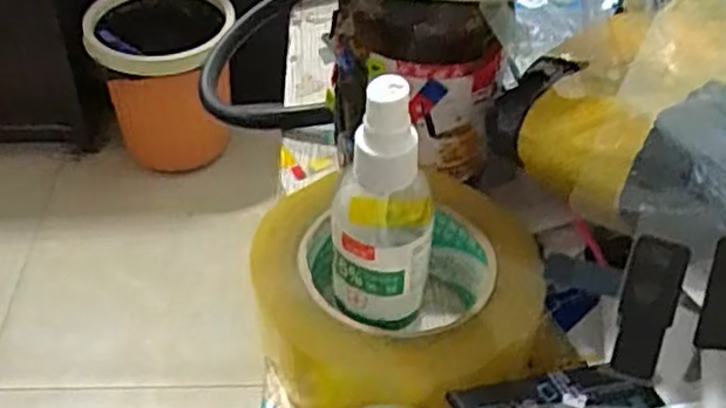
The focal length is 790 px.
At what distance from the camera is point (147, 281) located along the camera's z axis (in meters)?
1.38

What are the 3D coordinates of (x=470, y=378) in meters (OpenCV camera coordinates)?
(0.040, 0.066, 0.298)

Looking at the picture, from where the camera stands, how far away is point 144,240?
145.4 centimetres

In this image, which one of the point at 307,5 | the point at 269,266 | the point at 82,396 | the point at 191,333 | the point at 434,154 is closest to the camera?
the point at 269,266

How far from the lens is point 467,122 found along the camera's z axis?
14.83 inches

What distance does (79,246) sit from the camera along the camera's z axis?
143.6 centimetres

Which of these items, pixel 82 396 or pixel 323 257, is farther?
pixel 82 396

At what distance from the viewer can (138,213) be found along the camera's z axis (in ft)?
4.99

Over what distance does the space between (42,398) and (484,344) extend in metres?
1.06

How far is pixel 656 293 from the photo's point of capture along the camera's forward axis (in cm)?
27.3

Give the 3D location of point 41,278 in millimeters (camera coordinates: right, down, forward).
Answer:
(-563, 130, 1353)

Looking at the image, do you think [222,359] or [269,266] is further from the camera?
[222,359]

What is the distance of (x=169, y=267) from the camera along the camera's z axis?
140.5cm

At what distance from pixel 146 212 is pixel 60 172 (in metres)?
0.21

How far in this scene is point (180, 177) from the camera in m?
1.55

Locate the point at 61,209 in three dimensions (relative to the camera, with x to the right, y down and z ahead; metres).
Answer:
(-0.606, 0.011, 1.553)

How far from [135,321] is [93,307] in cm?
8.1

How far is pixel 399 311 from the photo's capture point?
0.32 m

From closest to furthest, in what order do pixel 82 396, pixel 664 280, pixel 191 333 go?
pixel 664 280, pixel 82 396, pixel 191 333

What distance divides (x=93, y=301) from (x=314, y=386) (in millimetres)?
1100

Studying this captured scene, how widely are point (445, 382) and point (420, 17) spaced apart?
0.16 meters

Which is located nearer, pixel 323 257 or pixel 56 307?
pixel 323 257

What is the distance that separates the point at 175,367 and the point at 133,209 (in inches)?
16.29
